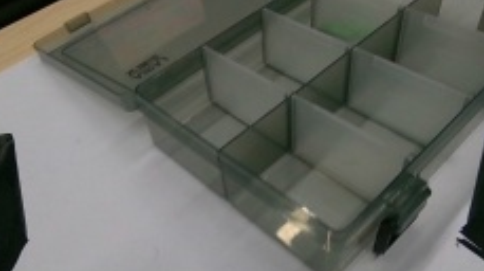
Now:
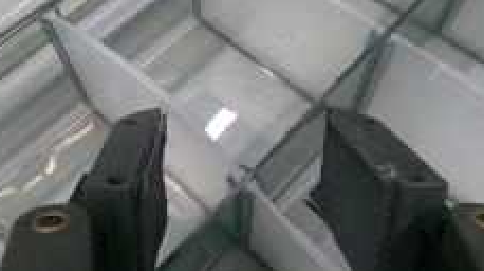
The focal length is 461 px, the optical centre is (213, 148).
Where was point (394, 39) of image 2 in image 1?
[354, 50]
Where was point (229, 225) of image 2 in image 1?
[284, 126]
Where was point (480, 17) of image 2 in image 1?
[410, 54]
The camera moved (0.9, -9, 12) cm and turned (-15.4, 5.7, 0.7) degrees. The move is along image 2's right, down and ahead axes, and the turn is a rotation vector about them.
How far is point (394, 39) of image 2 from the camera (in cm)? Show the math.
Same point in image 1: (354, 50)
Lens distortion: small
Corrected for the turn = (354, 50) rotated by (15.4, -5.7, -0.7) degrees = (314, -88)
Shift in y = -88 − 39 = -127 px
Pixels from centre = -88 − 148 = -236 px
Depth = (focal length × move down − pixels from centre × move ahead) ÷ shift = (461 × (-9) − (-236) × 12) ÷ (-127) = (-4149 − (-2832)) ÷ (-127) = -1317 ÷ (-127) = 10.4 cm
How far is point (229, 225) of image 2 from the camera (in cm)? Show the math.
Same point in image 1: (284, 126)
Lens distortion: small
Corrected for the turn = (284, 126) rotated by (15.4, -5.7, -0.7) degrees = (239, -3)
Shift in y = -3 − 225 = -228 px
Pixels from centre = -3 − 148 = -151 px
Depth = (focal length × move down − pixels from centre × move ahead) ÷ shift = (461 × (-9) − (-151) × 12) ÷ (-228) = (-4149 − (-1812)) ÷ (-228) = -2337 ÷ (-228) = 10.2 cm
